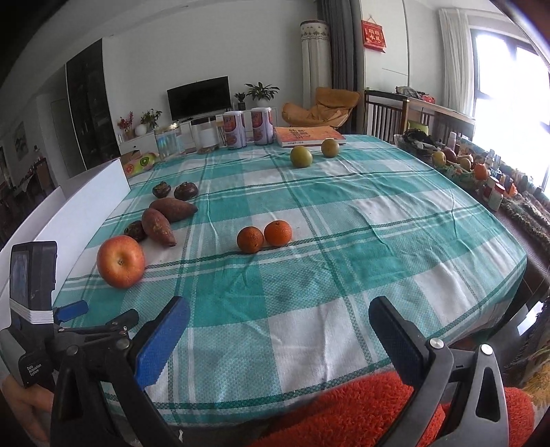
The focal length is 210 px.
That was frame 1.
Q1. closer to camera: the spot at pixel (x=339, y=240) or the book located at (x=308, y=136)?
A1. spot at pixel (x=339, y=240)

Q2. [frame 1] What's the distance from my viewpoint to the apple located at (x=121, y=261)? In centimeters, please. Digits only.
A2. 19.6

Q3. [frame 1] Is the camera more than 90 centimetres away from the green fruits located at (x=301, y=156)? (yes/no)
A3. no

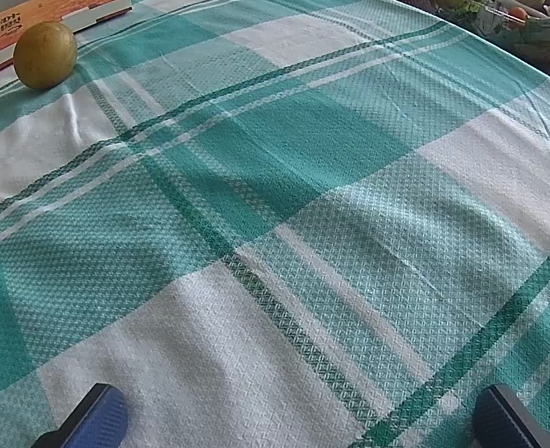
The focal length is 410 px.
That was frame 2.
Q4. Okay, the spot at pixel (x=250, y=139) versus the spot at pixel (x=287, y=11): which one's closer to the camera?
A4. spot at pixel (x=250, y=139)

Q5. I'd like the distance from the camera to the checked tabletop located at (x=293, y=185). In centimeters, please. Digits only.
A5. 16.3

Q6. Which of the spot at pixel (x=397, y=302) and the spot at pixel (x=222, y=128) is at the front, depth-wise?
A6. spot at pixel (x=397, y=302)

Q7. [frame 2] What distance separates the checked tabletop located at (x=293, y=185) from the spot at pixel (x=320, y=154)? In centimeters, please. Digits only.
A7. 2.3

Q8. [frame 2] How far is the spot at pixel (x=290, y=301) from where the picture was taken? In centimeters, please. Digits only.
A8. 12.8

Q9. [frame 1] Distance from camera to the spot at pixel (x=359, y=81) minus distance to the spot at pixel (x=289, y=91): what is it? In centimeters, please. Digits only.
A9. -61.6

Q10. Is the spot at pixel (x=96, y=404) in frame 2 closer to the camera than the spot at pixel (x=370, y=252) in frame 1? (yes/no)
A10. yes

